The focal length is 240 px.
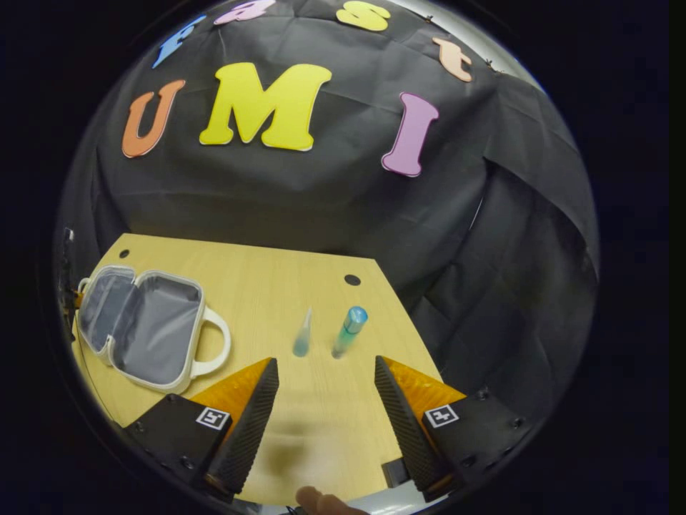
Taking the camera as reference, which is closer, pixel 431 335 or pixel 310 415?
pixel 310 415

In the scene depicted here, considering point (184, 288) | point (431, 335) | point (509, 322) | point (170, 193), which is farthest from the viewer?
point (431, 335)

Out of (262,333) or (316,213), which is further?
(316,213)

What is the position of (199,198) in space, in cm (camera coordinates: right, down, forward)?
(-46.8, -22.5, 60.4)

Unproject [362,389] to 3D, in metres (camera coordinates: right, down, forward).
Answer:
(0.047, 0.313, 0.396)

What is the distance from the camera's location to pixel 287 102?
482mm

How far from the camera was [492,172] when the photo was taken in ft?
2.621

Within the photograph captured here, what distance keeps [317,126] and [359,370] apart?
0.735 m

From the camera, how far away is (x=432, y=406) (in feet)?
0.260

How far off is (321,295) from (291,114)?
614 mm

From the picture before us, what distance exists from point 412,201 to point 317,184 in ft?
1.189

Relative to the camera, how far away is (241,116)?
0.476 meters

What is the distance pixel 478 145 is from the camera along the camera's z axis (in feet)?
2.303

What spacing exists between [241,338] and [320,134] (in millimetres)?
647

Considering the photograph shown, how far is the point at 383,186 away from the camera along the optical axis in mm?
722

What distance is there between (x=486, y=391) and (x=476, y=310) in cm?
53.3

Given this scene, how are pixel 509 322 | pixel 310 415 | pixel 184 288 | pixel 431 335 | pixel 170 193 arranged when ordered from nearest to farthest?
pixel 310 415
pixel 184 288
pixel 170 193
pixel 509 322
pixel 431 335

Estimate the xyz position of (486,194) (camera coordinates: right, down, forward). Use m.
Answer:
(0.671, -0.334, 0.853)

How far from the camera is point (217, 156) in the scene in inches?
21.20

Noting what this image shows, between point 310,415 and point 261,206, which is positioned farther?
point 261,206

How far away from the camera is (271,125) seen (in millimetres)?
518

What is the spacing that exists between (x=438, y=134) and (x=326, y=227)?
0.575 metres

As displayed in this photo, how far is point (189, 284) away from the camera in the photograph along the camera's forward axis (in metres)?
0.412
